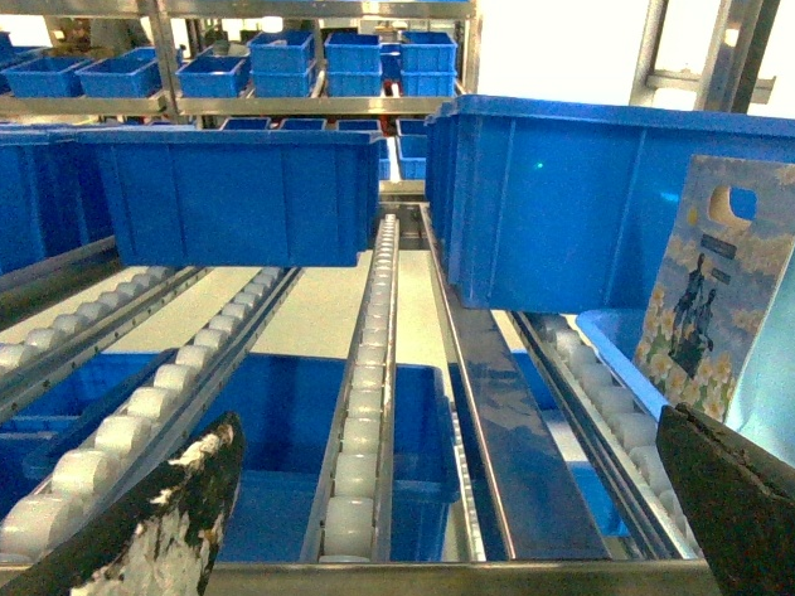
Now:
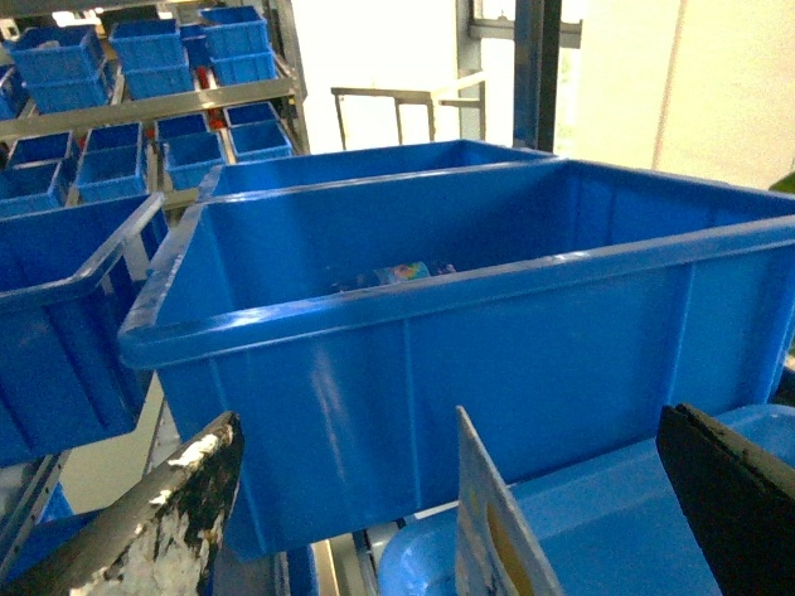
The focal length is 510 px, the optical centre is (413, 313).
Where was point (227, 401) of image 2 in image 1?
[511, 156]
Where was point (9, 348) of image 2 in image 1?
[303, 171]
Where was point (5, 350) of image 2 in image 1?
[300, 172]
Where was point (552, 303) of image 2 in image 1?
[751, 150]
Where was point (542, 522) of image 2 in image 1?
hidden
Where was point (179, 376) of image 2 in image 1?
[490, 127]
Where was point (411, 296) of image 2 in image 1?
[653, 110]
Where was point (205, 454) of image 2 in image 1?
on the gripper
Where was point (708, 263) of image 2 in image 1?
out of view
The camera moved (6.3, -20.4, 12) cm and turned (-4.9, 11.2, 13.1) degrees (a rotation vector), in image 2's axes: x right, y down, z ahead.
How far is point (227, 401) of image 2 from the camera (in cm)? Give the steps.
Same point in image 1: (511, 156)
Lens distortion: small
Without the rotation = (511, 156) rotated by (4.9, -11.2, -13.1) degrees = (369, 102)
Disparity in y = 102 - 401 = -299 px
Pixels from centre = 102 - 313 = -211 px
Depth = (focal length × move down - pixels from centre × move ahead) / disparity = (510 × (-20.4) - (-211) × 12) / (-299) = (-10404 - (-2532)) / (-299) = -7872 / (-299) = 26.3 cm
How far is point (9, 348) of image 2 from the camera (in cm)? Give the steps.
Same point in image 1: (303, 171)
Lens distortion: small
Without the rotation = (303, 171) rotated by (4.9, -11.2, -13.1) degrees = (150, 155)
Disparity in y = 155 - 348 = -193 px
Pixels from centre = 155 - 313 = -158 px
Depth = (focal length × move down - pixels from centre × move ahead) / disparity = (510 × (-20.4) - (-158) × 12) / (-193) = (-10404 - (-1896)) / (-193) = -8508 / (-193) = 44.1 cm
